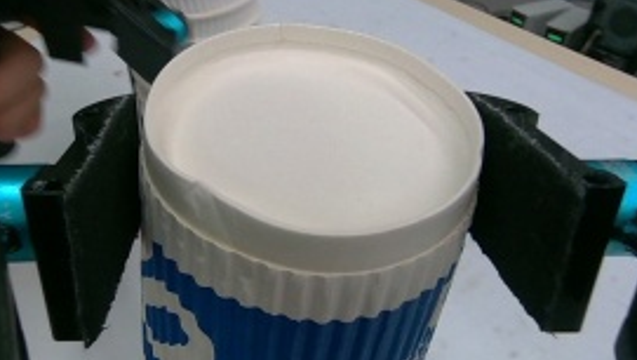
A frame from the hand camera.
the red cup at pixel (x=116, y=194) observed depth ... Not in view
the cup at pixel (x=306, y=229) observed depth ... 72 mm
